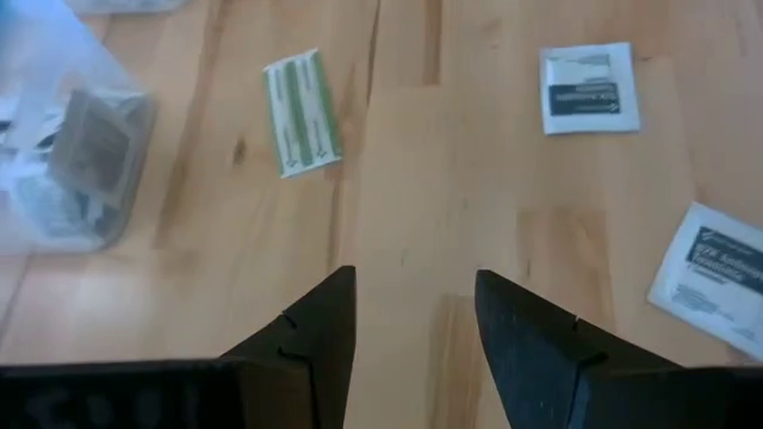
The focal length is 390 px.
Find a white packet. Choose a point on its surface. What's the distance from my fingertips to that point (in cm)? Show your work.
Where the fingertips would meet: pixel (420, 285), depth ~ 11.0 cm
White packet: pixel (589, 103), depth ~ 21.5 cm
Forward = object depth - fingertip depth = 21.5 - 11.0 = 10.5 cm
Right of the fingertips ~ 10.5 cm
Down from the fingertips ~ -8.3 cm
Total distance = sqrt(forward**2 + right**2 + down**2) = sqrt(10.5**2 + 10.5**2 + (-8.3)**2) = 17.0 cm
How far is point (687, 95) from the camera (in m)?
0.21
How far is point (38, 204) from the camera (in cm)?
23.1
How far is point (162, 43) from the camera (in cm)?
29.7
